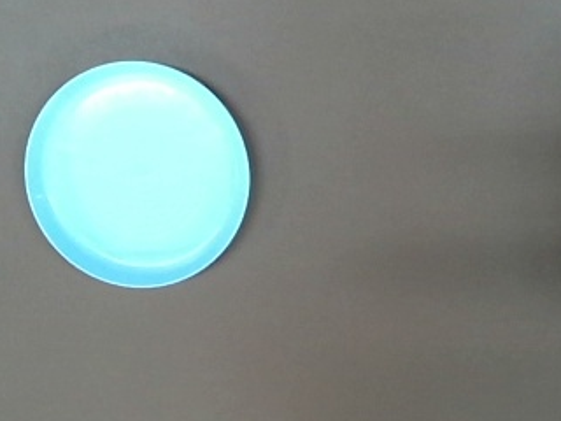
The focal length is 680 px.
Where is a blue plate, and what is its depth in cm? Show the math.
Pixel: (137, 156)
Endpoints: (25, 174), (249, 174)
Size in the image = 249 - 25 = 224 px
Physical size: about 18.4 cm
Distance = focal length * physical size / size in the image = 680 * 18.4 / 224 = 55.9 cm
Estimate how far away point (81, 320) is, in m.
0.60
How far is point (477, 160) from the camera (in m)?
0.55
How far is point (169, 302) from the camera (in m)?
0.59
